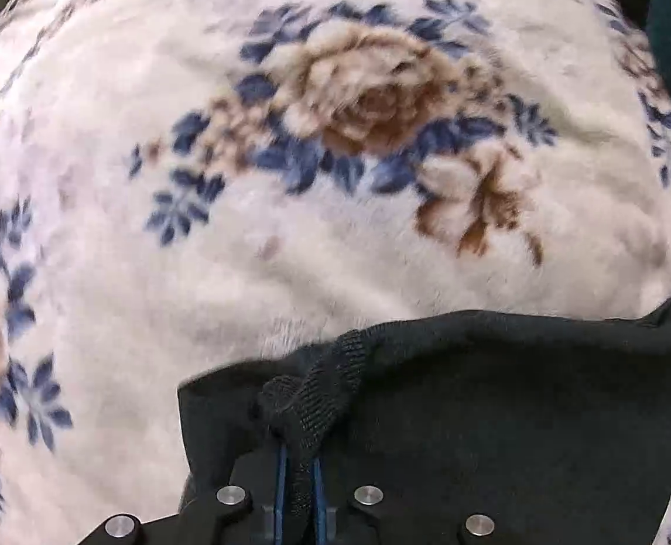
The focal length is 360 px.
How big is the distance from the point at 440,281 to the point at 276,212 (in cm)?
9.2

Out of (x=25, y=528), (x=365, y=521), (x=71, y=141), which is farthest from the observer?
(x=71, y=141)

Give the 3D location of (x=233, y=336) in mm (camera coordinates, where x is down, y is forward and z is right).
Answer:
(31, 171, -50)

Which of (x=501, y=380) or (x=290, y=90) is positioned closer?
(x=501, y=380)

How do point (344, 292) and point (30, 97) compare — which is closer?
point (344, 292)

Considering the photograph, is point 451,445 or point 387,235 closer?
point 451,445

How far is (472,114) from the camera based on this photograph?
206mm

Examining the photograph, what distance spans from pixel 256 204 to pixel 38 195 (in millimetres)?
184

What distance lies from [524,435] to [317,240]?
0.138 m

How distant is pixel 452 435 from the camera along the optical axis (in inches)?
5.27

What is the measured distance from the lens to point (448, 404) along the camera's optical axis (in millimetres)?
138

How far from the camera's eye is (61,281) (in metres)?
0.182

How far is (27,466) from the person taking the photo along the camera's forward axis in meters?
0.146

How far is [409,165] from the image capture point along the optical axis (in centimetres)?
19.6

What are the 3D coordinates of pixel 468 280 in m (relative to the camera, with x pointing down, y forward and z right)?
(0.003, 0.178, 0.069)

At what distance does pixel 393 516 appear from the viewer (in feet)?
0.213

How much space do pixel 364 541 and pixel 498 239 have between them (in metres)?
0.167

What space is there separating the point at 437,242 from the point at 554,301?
76mm

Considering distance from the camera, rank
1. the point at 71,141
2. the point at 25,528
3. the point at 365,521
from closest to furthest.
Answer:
the point at 365,521
the point at 25,528
the point at 71,141

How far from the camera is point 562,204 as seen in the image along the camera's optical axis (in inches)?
7.48

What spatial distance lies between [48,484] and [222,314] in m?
0.169

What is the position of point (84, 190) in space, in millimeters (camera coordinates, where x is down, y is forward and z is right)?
(-64, 200, -169)

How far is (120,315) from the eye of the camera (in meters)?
0.176
